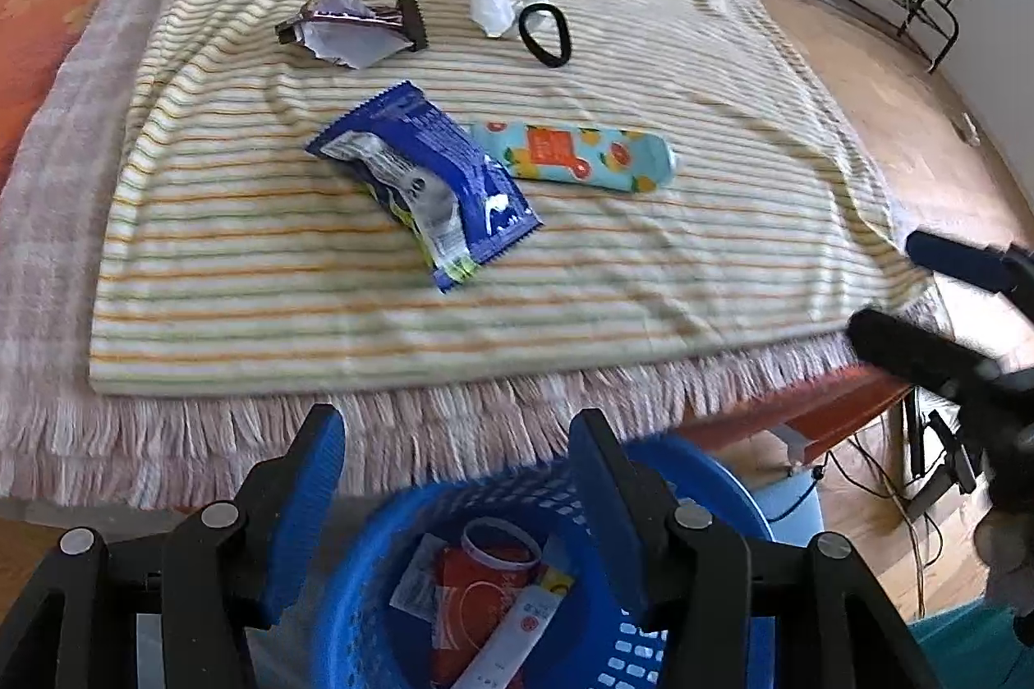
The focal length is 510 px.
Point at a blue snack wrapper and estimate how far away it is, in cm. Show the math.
Pixel: (398, 143)
Opposite edges: (392, 215), (470, 139)
Apparent size = √((470 − 392)² + (215 − 139)²) = 109 px
True size ≈ 4.7 cm
Distance = focal length × true size / apparent size = 510 × 4.7 / 109 = 22.0 cm
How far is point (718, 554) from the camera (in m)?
0.063
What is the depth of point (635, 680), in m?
0.280
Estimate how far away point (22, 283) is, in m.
0.173
